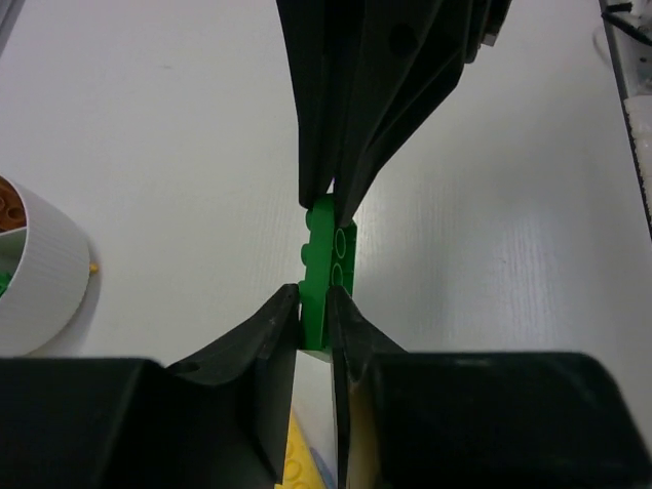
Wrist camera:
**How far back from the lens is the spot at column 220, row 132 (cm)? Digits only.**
41.6

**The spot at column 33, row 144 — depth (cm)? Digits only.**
43.2

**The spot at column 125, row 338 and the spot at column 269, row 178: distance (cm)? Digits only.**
19.5

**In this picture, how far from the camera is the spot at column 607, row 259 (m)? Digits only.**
0.339

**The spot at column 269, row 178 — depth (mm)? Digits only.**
392

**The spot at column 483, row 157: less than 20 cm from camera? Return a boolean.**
False

